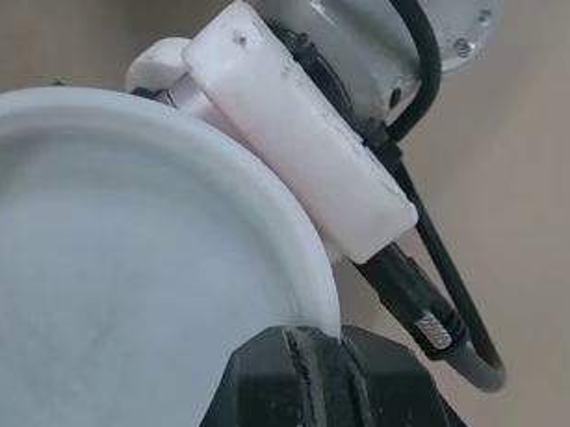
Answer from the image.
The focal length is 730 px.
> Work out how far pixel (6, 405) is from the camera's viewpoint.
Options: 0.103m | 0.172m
0.103m
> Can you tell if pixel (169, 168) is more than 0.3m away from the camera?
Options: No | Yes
No
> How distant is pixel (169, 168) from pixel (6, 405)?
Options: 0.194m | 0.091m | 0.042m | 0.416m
0.042m
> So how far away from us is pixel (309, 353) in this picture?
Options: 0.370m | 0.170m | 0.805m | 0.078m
0.078m
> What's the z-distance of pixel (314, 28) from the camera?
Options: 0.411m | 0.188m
0.188m
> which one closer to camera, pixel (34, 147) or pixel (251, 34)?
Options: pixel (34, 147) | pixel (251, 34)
pixel (34, 147)
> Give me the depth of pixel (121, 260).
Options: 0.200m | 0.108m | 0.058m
0.108m
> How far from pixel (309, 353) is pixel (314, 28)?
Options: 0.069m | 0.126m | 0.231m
0.126m
